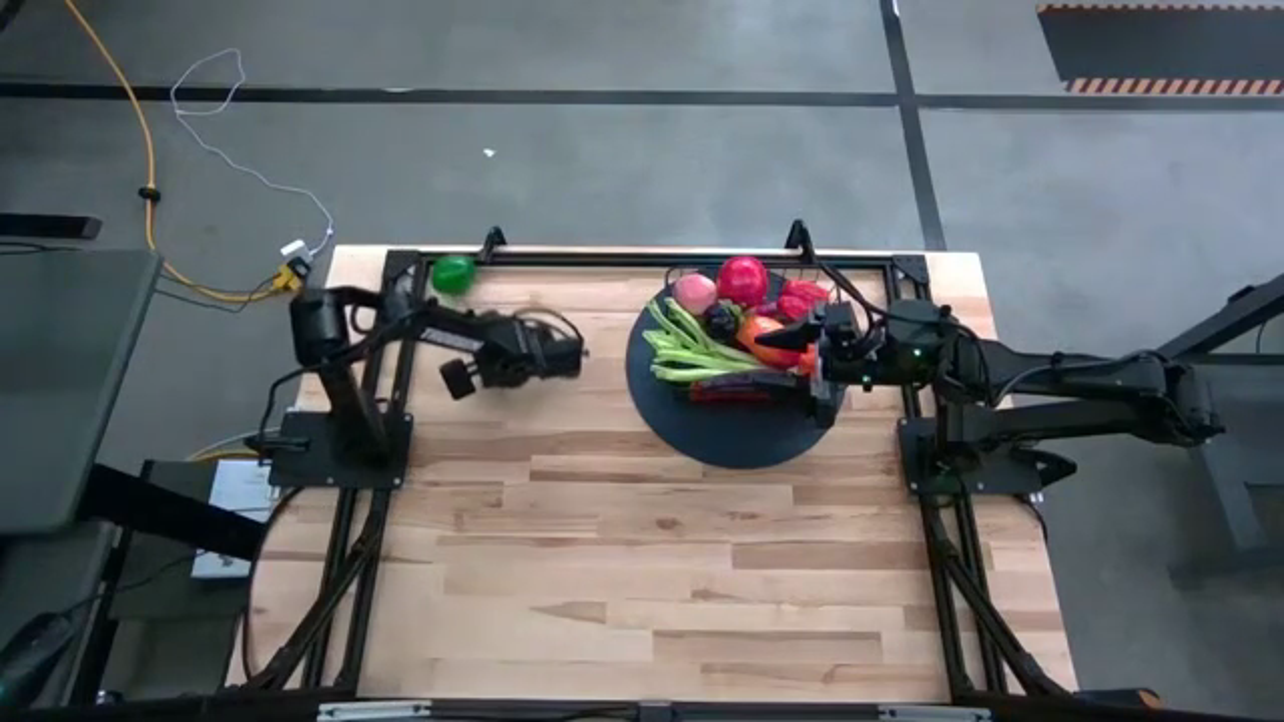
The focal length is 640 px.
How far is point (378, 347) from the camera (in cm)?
73.2
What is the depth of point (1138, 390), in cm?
69.7
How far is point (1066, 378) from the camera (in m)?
0.72
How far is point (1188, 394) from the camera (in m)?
0.73
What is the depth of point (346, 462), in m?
0.93
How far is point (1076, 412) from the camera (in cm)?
81.4
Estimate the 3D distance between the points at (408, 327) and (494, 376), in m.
0.20
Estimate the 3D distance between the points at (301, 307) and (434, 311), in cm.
14.2
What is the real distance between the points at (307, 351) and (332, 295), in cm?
7.8
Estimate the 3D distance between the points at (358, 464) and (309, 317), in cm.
33.0
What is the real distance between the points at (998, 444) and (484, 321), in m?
0.73
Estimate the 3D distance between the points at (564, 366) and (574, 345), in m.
0.04
